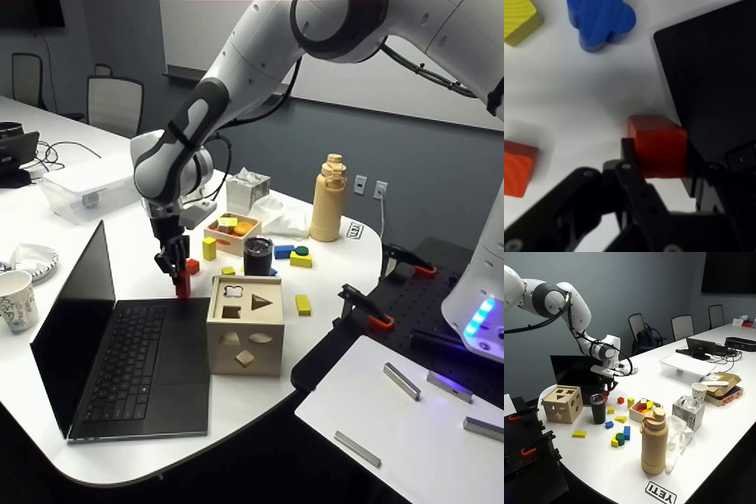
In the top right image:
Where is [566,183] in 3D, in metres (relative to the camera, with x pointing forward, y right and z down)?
(0.110, -0.028, 0.025)

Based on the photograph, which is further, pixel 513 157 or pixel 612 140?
pixel 612 140

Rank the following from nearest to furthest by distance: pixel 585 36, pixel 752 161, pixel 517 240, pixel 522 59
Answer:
pixel 517 240 < pixel 585 36 < pixel 522 59 < pixel 752 161

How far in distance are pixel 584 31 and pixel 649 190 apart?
0.105 metres

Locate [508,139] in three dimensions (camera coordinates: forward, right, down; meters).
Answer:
(0.189, -0.093, 0.010)

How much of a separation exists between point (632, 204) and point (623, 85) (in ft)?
0.405

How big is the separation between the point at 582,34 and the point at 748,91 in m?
0.142

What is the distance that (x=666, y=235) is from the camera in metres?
0.076

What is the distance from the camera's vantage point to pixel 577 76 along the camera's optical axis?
0.192 meters

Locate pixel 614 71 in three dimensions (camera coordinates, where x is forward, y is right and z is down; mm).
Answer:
(197, -12, -42)

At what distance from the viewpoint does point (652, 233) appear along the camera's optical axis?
7.7 centimetres

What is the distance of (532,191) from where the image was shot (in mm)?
199

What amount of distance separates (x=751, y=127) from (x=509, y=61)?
19.8 cm

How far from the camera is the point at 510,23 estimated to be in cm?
15.2

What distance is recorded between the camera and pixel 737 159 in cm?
22.4

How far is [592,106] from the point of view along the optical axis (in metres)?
0.198

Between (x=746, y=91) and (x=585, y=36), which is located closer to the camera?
(x=585, y=36)

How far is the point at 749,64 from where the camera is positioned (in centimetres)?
21.4

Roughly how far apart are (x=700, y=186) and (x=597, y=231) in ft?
0.400

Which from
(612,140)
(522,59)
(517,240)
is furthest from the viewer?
(612,140)

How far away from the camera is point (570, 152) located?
20.0 centimetres

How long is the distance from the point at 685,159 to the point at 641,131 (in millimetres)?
30
